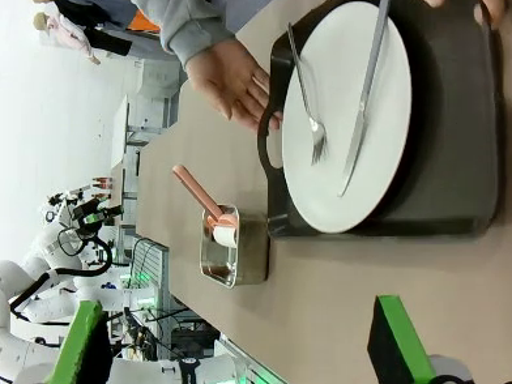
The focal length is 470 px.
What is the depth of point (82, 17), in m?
3.719
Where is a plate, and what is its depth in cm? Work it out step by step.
Location: (336, 51)
Endpoints: (330, 231), (362, 2)
Span in pixels = sqrt((362 - 330)^2 + (231 - 2)^2) = 231 px
Real span: about 25.6 cm
Depth = focal length * real span / span in pixels = 470 * 25.6 / 231 = 52.1 cm
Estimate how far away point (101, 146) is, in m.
5.523
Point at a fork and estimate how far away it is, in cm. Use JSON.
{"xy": [319, 133], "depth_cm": 55.2}
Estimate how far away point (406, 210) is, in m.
0.431
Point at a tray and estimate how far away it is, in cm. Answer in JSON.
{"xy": [444, 192], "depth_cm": 38.6}
